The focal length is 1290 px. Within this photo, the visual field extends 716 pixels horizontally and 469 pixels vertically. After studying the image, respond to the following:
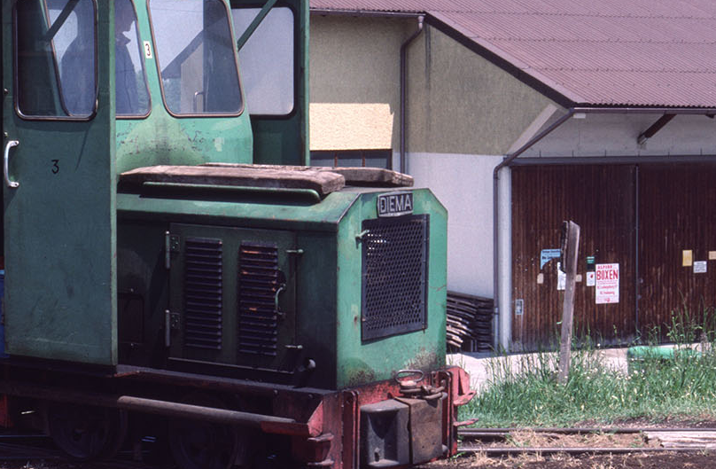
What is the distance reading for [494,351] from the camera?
60.3 feet

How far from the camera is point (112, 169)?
8.03m

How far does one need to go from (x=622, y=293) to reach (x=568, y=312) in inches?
280

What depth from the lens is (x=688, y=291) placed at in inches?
757

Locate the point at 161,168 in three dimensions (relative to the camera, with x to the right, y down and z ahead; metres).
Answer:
(-1.28, -0.43, 8.36)

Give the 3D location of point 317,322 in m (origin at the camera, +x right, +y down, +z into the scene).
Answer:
(-0.24, 0.53, 7.79)

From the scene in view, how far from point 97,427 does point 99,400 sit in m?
0.53

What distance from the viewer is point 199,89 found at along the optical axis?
8948mm

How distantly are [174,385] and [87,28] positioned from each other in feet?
7.68

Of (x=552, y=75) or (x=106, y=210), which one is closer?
(x=106, y=210)

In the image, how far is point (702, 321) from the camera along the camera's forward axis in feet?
63.7

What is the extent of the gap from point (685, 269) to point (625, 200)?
4.85 ft

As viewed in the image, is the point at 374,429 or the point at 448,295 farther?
the point at 448,295

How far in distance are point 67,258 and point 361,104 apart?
12.6 metres

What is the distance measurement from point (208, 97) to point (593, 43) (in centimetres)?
1284

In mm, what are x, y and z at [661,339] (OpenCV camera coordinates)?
(4510, 1552, 19160)

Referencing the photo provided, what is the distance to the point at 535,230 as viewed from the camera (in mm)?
18402

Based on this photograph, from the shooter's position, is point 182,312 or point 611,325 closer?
point 182,312

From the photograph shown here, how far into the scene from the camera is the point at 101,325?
8.21m

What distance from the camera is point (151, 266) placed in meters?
8.37

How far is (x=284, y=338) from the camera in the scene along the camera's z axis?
7.91 metres
